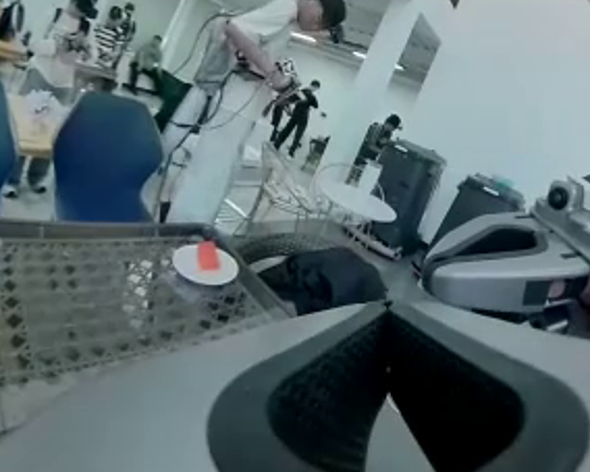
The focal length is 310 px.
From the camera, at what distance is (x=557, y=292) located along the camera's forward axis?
0.529ft

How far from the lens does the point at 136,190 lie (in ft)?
4.447

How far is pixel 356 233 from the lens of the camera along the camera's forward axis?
288.7 centimetres

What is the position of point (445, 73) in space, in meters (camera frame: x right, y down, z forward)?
(1.627, -1.763, 2.858)

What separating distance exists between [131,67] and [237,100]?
5799 millimetres

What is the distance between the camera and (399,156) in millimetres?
2662

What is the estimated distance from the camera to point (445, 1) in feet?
8.114

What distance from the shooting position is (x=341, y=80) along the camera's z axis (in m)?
5.608

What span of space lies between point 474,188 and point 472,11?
222.1cm

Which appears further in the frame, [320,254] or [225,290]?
[320,254]

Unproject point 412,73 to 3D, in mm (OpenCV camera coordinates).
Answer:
(1908, -2697, 4511)

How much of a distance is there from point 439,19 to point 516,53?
37.60 inches

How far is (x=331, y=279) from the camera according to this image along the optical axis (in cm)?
104.9

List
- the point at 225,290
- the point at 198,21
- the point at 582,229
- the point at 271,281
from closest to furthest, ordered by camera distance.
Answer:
the point at 582,229 < the point at 225,290 < the point at 271,281 < the point at 198,21

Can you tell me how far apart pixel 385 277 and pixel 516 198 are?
126.0 centimetres

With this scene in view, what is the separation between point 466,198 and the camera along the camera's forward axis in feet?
7.669

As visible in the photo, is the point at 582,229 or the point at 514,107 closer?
the point at 582,229

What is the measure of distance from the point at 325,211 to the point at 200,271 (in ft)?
4.566

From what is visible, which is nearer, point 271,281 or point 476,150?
point 271,281

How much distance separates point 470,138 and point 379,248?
1.518 m

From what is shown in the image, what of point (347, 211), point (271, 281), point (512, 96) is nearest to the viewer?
point (271, 281)

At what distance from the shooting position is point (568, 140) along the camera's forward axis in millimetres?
2171

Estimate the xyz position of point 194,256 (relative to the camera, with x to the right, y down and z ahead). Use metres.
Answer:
(-0.245, 0.055, 0.800)
